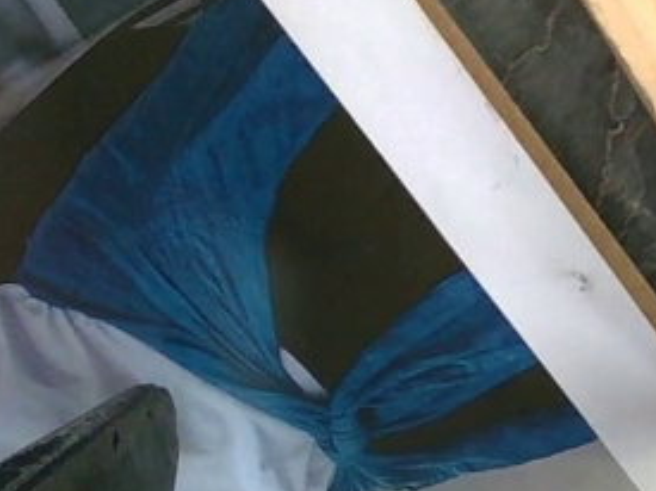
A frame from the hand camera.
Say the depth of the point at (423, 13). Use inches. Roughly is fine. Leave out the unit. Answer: 5
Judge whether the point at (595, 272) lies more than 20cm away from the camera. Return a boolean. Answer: false
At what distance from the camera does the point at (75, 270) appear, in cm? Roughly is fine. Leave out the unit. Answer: 15
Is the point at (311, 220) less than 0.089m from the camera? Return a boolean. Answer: false
